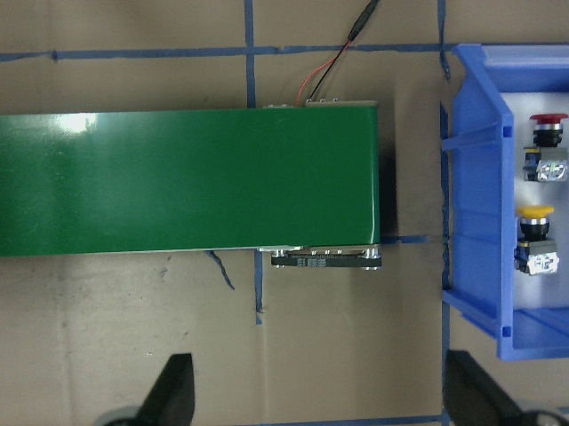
Looking at this photo, is the surface at (148,141) or the surface at (188,61) farther from where the picture was taken? Format: JSON

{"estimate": "surface at (188,61)"}

Distance from camera: which is greater, the surface at (343,105) or the surface at (425,382)? Format: JSON

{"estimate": "surface at (425,382)"}

How far off is the surface at (425,382) from the surface at (343,105)? Use m. Format: JSON

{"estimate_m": 0.371}

